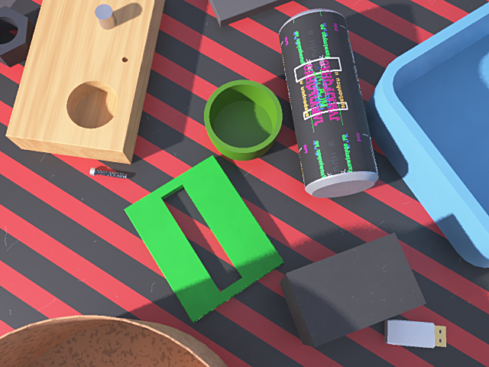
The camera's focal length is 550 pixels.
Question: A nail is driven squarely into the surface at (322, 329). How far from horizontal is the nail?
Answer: 90°

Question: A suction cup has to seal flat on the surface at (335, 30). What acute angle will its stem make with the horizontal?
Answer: 65°

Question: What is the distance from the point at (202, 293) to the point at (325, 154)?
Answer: 0.132 m

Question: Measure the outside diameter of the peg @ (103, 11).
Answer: 0.013 m

